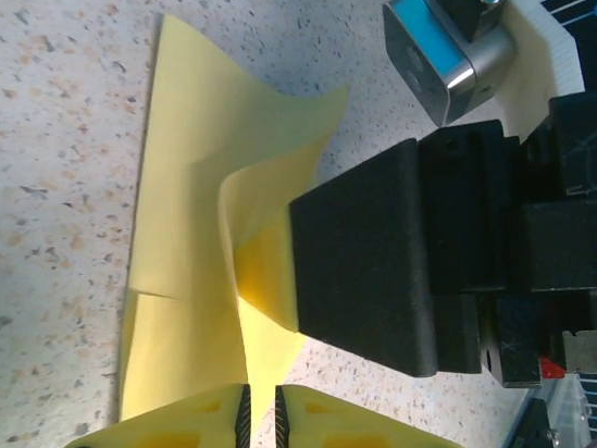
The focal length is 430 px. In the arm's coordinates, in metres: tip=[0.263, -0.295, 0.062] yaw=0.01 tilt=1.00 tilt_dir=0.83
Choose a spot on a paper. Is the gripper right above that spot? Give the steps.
Paper: pixel (187, 206)
Going straight down, the gripper lands at: (139, 382)
Error right in the image ≈ 0.015 m
Error up in the image ≈ 0.059 m
Image right, in the arm's axes = (cos(yaw), sin(yaw)) = (cos(0.01), sin(0.01)) = (1.000, 0.010)
Image up, in the arm's axes = (-sin(yaw), cos(yaw)) = (-0.010, 1.000)
Move = error right × image right + error up × image up = 0.015 × (1.000, 0.010) + 0.059 × (-0.010, 1.000) = (0.014, 0.059) m
New position = tip + move = (0.263, -0.295) + (0.014, 0.059) = (0.277, -0.236) m
Distance to move = √(0.014² + 0.059²) = 0.061 m
Lined up (within 0.02 m)? 0.061 ≥ 0.02, so no
